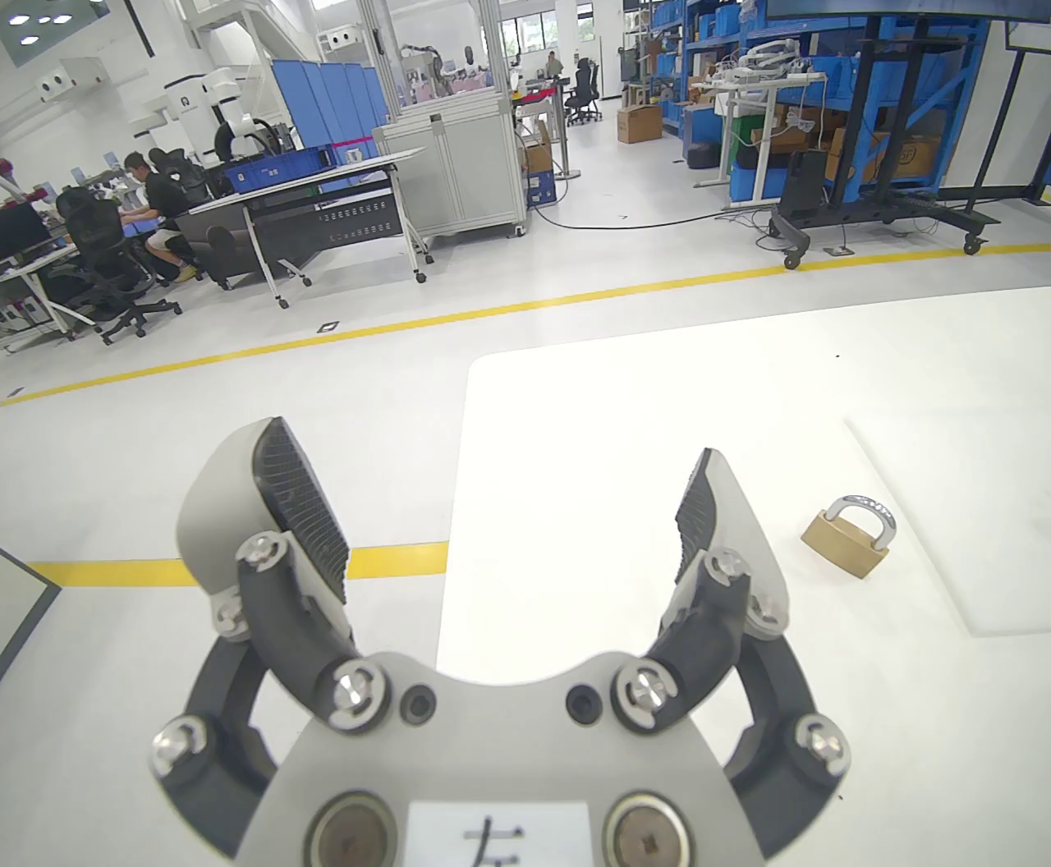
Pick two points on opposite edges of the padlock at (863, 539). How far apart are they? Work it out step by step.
Physical size ≈ 4.5 cm
Endpoints: (825, 509), (885, 556)
Size in the image = √((885 - 825)² + (556 - 509)²) = 76 px
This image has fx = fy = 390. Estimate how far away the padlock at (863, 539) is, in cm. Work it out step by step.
Distance from the camera = focal length × physical size / size in the image = 390 × 4.5 / 76 = 23.1 cm
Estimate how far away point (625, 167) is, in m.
3.94
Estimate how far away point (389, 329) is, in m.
2.28
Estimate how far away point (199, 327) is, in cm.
289.5
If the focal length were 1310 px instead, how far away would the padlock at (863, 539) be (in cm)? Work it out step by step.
Distance from the camera = focal length × physical size / size in the image = 1310 × 4.5 / 76 = 77.6 cm
